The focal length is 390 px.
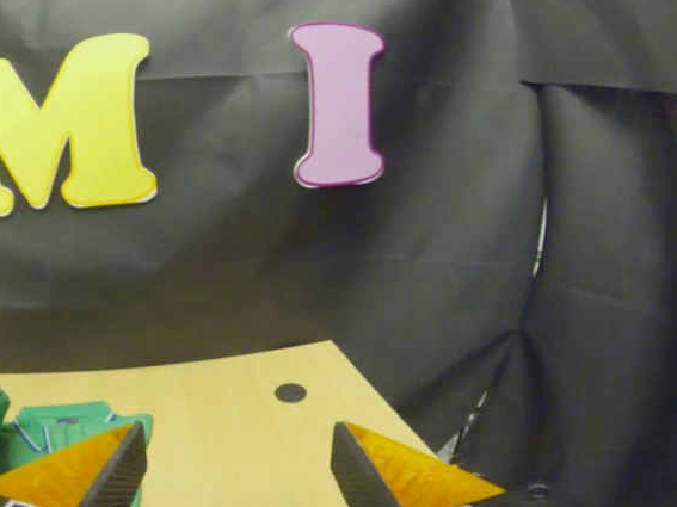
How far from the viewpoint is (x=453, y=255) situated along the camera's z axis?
73.4 cm

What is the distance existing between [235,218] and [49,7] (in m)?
0.551

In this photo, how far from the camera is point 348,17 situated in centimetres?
57.0

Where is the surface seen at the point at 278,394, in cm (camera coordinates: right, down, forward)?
(-9.0, 26.8, 59.7)

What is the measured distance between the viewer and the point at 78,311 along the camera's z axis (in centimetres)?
51.2

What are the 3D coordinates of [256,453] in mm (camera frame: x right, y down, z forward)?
(-97, 315, 453)

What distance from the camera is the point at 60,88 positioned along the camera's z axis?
412 millimetres

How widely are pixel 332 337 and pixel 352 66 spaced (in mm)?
588

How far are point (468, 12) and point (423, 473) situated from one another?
0.888 metres

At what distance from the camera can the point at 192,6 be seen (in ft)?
1.555

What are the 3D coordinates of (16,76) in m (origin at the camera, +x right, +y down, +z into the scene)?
(-0.474, -0.332, 0.373)

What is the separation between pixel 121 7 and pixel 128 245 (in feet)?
1.522

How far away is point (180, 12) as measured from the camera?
46.8cm

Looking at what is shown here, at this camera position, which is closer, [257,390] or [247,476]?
[247,476]

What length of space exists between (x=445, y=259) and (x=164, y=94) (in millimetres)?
598

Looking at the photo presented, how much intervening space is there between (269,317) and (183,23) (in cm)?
61.3

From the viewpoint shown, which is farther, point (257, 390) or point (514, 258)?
point (514, 258)

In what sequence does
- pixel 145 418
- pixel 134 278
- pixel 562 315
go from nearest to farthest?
pixel 145 418 < pixel 134 278 < pixel 562 315

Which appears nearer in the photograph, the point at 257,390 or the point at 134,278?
the point at 134,278

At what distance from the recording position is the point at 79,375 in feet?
1.816

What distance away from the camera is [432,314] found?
0.753 meters

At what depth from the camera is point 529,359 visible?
2.420 ft

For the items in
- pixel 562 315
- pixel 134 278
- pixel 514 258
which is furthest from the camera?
pixel 514 258
